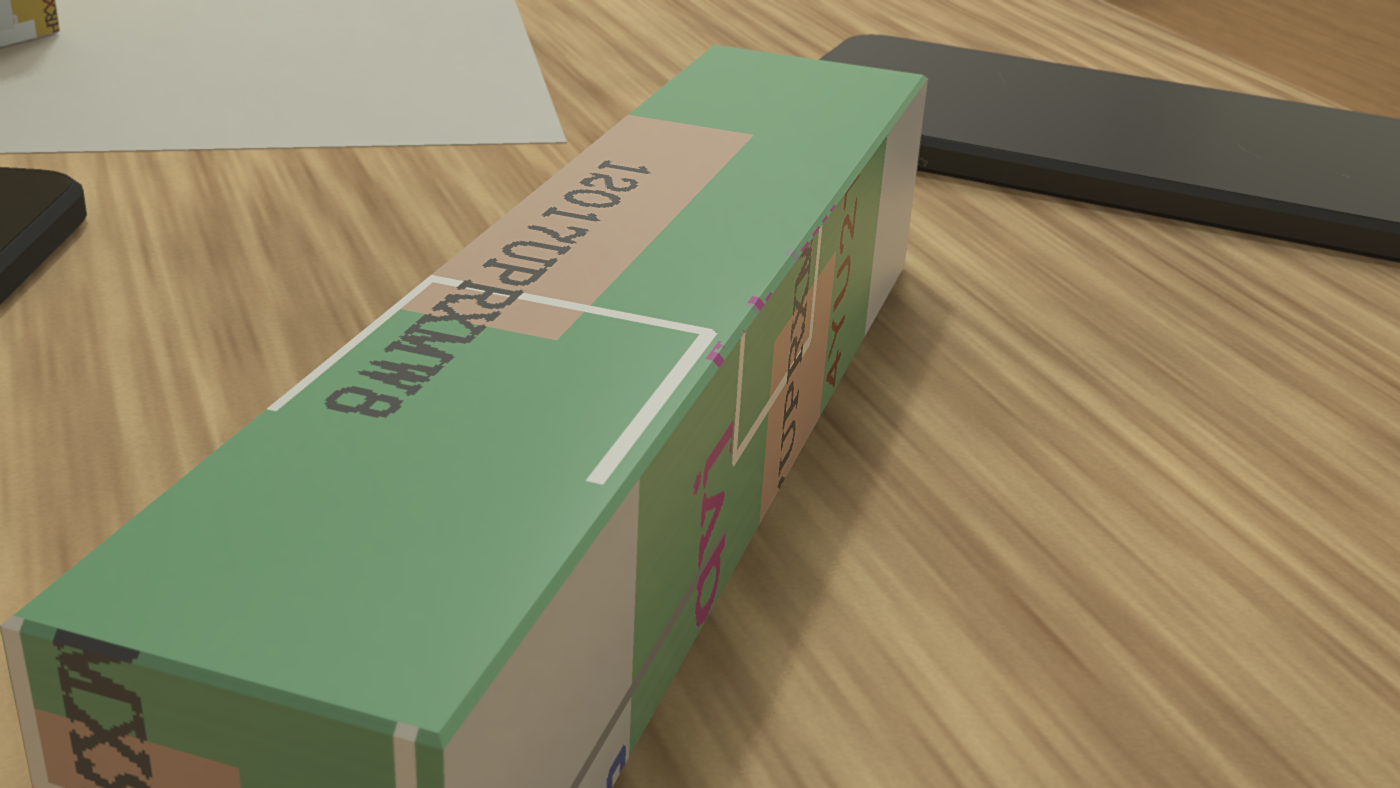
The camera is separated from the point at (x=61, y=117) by 35.0 centimeters.
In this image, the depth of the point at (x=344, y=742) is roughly 12.4 centimeters.
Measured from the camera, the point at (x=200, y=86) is 37.4 centimeters away.
